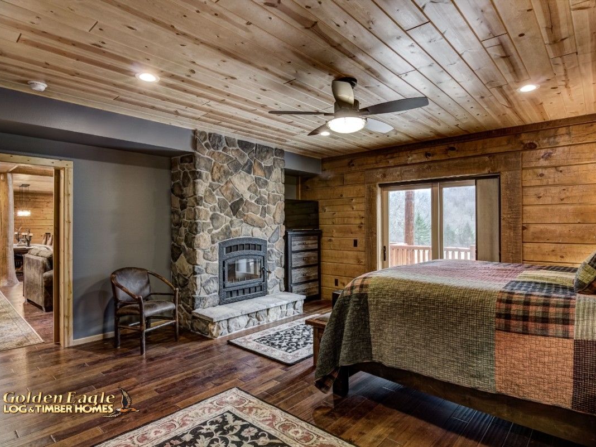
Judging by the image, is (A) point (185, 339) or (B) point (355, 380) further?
(A) point (185, 339)

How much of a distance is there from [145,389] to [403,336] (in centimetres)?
208

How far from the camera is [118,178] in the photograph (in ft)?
14.1

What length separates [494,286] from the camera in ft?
6.94

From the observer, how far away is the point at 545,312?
1.78 metres

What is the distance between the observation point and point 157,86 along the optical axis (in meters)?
2.95

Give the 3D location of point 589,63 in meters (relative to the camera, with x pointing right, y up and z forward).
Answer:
(2.09, 1.15, 2.42)

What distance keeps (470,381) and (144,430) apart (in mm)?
2029

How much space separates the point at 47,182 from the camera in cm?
881

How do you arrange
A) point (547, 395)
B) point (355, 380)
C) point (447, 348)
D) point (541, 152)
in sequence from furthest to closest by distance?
point (541, 152) → point (355, 380) → point (447, 348) → point (547, 395)

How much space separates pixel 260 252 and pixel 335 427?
121 inches

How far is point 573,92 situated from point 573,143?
3.14 feet

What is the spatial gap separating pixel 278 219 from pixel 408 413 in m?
3.44

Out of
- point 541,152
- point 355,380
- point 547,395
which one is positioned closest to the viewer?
point 547,395

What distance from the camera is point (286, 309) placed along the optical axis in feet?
16.0

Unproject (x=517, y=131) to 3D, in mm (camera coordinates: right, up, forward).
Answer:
(2617, 1097, 4061)

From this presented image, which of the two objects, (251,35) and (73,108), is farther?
(73,108)

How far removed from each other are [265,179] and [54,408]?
11.4ft

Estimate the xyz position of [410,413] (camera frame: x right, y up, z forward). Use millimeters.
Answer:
(781, -1315, 2395)

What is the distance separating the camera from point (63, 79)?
279cm

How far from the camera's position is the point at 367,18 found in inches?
76.7

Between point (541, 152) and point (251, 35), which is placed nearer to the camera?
point (251, 35)

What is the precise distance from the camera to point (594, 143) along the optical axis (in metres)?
3.59
